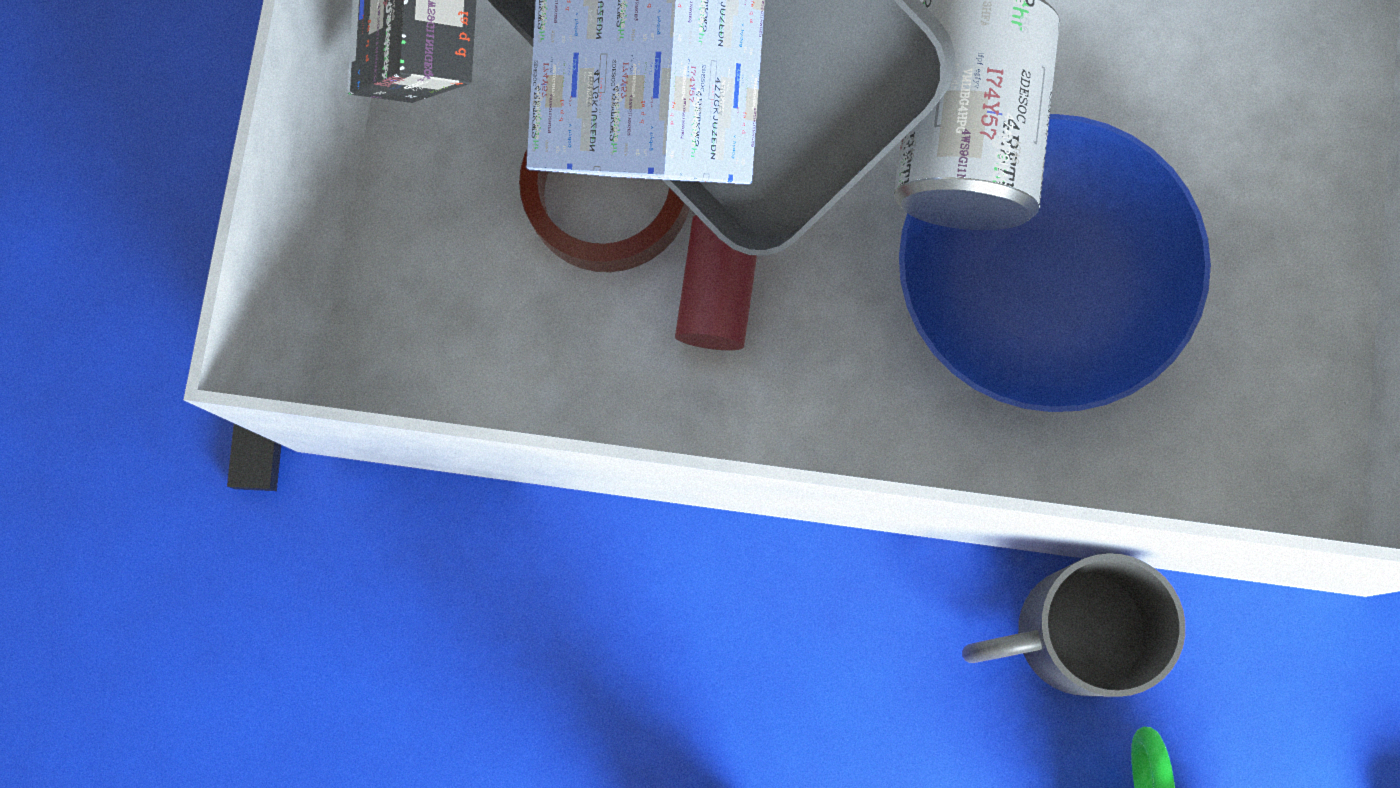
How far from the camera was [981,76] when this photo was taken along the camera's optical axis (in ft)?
2.619

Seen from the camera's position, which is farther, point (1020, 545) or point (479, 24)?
point (479, 24)

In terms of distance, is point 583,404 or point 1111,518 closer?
point 1111,518

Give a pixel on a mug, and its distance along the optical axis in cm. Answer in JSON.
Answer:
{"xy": [1096, 628], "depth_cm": 87.2}

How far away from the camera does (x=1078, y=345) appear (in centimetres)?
89.6

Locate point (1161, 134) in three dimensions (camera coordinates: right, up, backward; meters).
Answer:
(0.265, 0.149, -0.920)

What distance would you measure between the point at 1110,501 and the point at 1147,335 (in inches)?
3.68

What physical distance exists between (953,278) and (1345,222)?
0.223 metres

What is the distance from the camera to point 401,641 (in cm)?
90.1

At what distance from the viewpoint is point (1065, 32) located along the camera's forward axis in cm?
93.5

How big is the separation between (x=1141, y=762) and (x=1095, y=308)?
9.79 inches

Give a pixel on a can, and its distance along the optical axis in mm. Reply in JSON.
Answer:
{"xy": [984, 119], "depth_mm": 794}

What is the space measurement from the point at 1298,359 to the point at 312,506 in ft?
1.841

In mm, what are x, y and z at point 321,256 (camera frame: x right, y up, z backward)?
(-214, 78, -906)

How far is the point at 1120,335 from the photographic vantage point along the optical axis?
34.99 inches

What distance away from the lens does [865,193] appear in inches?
36.44

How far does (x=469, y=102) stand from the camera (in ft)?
3.126

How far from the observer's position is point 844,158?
2.702ft
